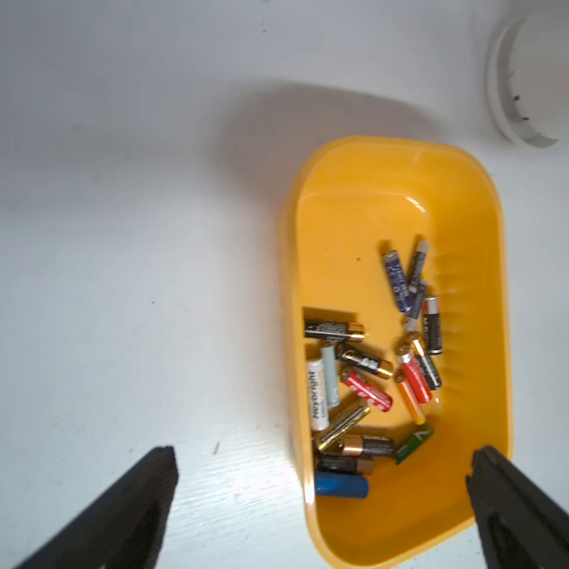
In the plane normal to the approach direction, the tool must move to align with the storage box at (x=396, y=148) by 2 inches to the right and 3 inches up.
Looking through the camera, the storage box at (x=396, y=148) is about 8 inches away.
